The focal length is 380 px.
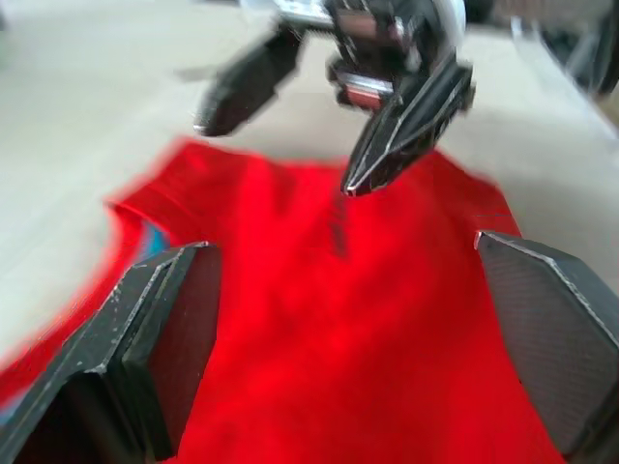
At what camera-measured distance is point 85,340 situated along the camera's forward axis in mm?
57

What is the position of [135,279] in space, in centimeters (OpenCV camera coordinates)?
(-3.1, 0.9, 6.8)

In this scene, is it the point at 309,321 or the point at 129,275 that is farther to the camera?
the point at 309,321

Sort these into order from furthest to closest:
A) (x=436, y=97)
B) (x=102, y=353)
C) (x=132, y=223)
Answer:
(x=132, y=223) > (x=436, y=97) > (x=102, y=353)

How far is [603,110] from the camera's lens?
290 millimetres

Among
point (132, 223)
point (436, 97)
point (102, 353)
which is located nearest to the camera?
point (102, 353)

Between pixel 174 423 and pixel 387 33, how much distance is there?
15.0 centimetres

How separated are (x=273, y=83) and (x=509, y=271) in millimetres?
149

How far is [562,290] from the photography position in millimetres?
66

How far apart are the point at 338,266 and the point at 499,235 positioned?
0.282 ft

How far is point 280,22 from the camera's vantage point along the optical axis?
7.49 inches

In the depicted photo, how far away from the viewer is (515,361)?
0.082 m

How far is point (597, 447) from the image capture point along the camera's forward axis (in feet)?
0.197

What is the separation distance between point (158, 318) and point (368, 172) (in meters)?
0.087

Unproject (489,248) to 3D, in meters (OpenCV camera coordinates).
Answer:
(0.045, 0.004, 0.095)

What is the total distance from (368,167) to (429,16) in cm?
7.3

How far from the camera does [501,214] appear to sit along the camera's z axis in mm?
196

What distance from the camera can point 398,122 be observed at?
0.433 ft

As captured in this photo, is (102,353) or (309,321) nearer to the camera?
(102,353)

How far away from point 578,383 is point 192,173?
20.4 cm

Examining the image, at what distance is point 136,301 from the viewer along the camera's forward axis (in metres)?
0.063

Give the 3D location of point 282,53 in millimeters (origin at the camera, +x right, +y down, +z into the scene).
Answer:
(-14, -91, 193)

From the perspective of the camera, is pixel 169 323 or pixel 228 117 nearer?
pixel 169 323
